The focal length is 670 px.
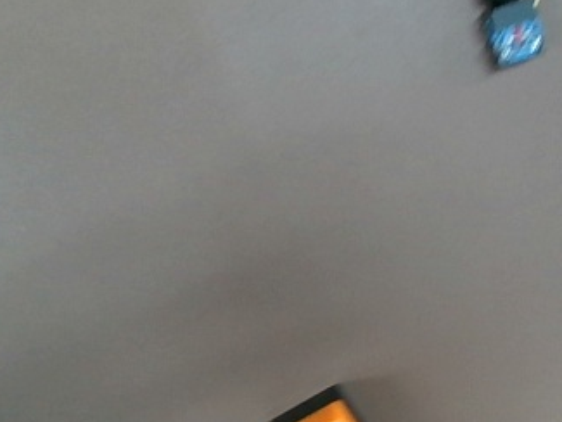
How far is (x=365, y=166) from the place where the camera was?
51.9 centimetres

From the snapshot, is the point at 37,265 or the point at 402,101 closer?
the point at 402,101

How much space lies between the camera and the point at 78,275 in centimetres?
55.3

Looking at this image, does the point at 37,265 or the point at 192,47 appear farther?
the point at 37,265

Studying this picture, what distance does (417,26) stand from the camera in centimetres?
49.6

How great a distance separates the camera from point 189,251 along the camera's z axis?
1.779ft

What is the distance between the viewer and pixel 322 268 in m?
0.537

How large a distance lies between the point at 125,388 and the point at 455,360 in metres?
0.280

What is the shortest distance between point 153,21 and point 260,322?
0.244m

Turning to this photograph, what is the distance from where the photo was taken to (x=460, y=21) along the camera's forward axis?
1.616 ft

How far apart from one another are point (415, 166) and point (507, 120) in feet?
0.255

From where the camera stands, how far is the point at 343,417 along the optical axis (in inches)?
19.91

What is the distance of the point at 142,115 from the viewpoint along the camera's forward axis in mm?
524

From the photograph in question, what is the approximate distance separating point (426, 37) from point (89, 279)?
32.4 cm

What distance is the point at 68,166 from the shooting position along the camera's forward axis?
53.6 centimetres

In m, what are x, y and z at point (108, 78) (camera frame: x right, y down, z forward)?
(-0.127, -0.097, 0.520)

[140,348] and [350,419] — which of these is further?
[140,348]

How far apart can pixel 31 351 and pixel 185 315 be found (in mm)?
134

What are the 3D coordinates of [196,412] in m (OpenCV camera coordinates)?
(-0.072, 0.173, 0.570)

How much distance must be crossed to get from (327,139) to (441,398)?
24.0 centimetres

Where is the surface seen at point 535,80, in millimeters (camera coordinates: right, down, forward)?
(191, -98, 497)
